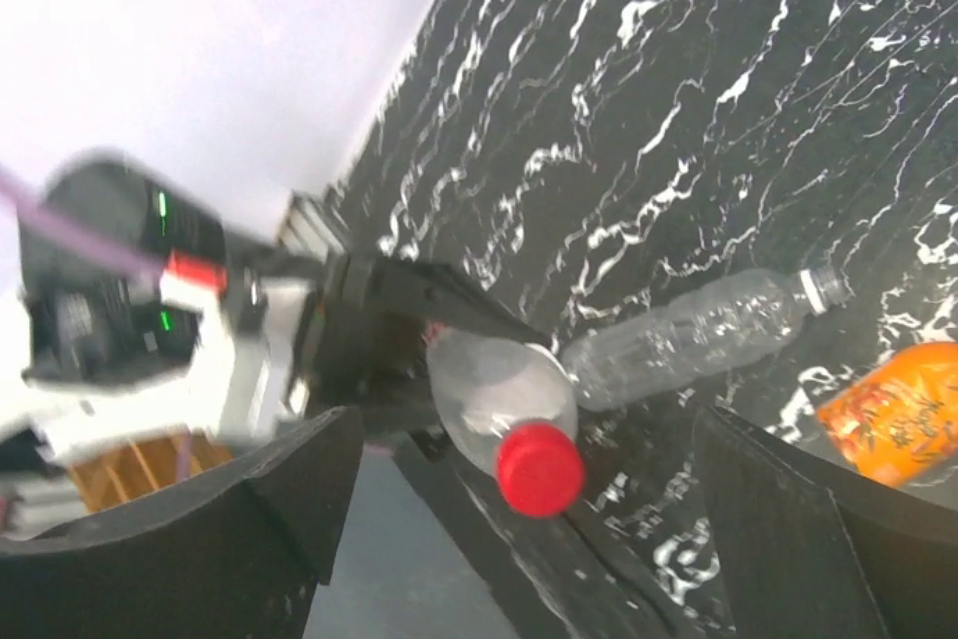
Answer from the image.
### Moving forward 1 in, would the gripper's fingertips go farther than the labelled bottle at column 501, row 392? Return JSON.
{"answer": false}

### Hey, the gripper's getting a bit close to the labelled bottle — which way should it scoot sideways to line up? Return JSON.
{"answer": "left"}

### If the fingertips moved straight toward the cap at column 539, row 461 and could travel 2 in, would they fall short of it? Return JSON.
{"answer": true}

